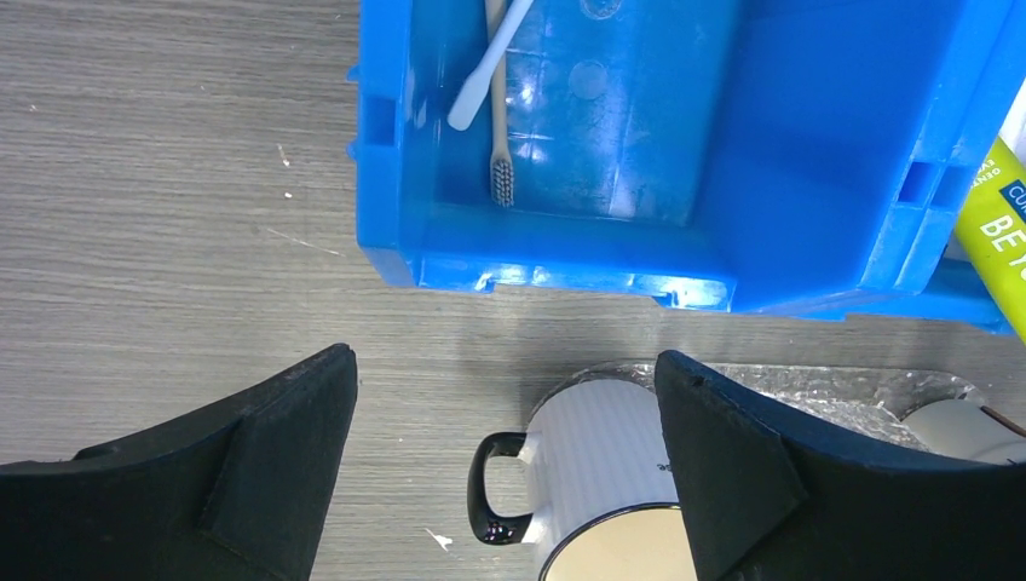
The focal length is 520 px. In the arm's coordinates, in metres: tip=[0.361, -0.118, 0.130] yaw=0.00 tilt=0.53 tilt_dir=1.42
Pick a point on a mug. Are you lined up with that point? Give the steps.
Mug: pixel (604, 525)
Going straight down, the gripper lands at: (493, 288)
Gap right in the image ~ 0.039 m
Gap up in the image ~ -0.082 m
Image right, in the arm's axes = (cos(yaw), sin(yaw)) = (cos(0.00), sin(0.00)) = (1.000, 0.000)
Image up, in the arm's axes = (-sin(yaw), cos(yaw)) = (0.000, 1.000)
Move = gap right * image right + gap up * image up = 0.039 * (1.000, 0.000) + (-0.082) * (0.000, 1.000) = (0.039, -0.082) m
Target = tip + move = (0.361, -0.118) + (0.039, -0.082) = (0.400, -0.200) m
Distance to move = sqrt(0.039**2 + (-0.082)**2) = 0.091 m
Lined up (within 0.02 m)? 0.091 >= 0.02, so no
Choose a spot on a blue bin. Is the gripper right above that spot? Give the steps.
Blue bin: pixel (753, 138)
Going straight down, the gripper lands at: (493, 288)
Gap right in the image ~ 0.104 m
Gap up in the image ~ 0.055 m
Image right, in the arm's axes = (cos(yaw), sin(yaw)) = (cos(0.00), sin(0.00)) = (1.000, 0.000)
Image up, in the arm's axes = (-sin(yaw), cos(yaw)) = (0.000, 1.000)
Move = gap right * image right + gap up * image up = 0.104 * (1.000, 0.000) + 0.055 * (0.000, 1.000) = (0.104, 0.055) m
Target = tip + move = (0.361, -0.118) + (0.104, 0.055) = (0.465, -0.063) m
Distance to move = sqrt(0.104**2 + 0.055**2) = 0.118 m
Lined up (within 0.02 m)? 0.118 >= 0.02, so no
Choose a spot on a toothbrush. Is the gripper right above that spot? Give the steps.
Toothbrush: pixel (476, 87)
Going straight down, the gripper lands at: (493, 288)
Gap right in the image ~ -0.005 m
Gap up in the image ~ 0.074 m
Image right, in the arm's axes = (cos(yaw), sin(yaw)) = (cos(0.00), sin(0.00)) = (1.000, 0.000)
Image up, in the arm's axes = (-sin(yaw), cos(yaw)) = (0.000, 1.000)
Move = gap right * image right + gap up * image up = -0.005 * (1.000, 0.000) + 0.074 * (0.000, 1.000) = (-0.005, 0.074) m
Target = tip + move = (0.361, -0.118) + (-0.005, 0.074) = (0.356, -0.044) m
Distance to move = sqrt((-0.005)**2 + 0.074**2) = 0.074 m
Lined up (within 0.02 m)? 0.074 >= 0.02, so no
